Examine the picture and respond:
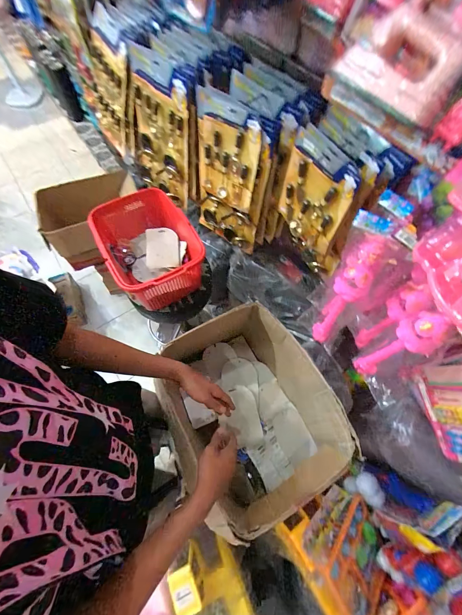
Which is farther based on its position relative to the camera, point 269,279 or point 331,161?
point 269,279

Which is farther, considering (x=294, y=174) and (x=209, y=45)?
(x=209, y=45)

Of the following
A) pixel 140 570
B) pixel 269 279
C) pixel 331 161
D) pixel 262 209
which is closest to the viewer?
pixel 140 570

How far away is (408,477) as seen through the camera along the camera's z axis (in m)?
0.82

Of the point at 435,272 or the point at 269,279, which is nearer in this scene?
the point at 435,272

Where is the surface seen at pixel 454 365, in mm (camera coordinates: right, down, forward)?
(491, 127, 586)

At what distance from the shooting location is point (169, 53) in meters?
0.85

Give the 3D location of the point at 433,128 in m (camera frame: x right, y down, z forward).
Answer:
(0.246, -0.218, 0.325)

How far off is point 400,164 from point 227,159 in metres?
0.48

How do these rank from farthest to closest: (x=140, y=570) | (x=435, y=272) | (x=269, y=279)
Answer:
1. (x=269, y=279)
2. (x=140, y=570)
3. (x=435, y=272)

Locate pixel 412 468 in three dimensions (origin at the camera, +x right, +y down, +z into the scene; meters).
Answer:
(0.548, 0.485, 0.803)

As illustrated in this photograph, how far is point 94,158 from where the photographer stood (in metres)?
2.36

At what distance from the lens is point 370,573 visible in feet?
2.80

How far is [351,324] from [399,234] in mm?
451

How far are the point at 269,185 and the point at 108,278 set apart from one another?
113.7 cm

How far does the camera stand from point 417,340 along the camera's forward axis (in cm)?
54.5

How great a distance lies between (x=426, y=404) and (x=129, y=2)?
1.62 m

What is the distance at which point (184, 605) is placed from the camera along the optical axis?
32.18 inches

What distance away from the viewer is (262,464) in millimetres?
776

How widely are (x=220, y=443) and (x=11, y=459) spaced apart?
1.256 feet

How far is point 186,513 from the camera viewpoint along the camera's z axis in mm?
460

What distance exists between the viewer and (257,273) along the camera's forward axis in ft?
4.01

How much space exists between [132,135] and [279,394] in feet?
3.97
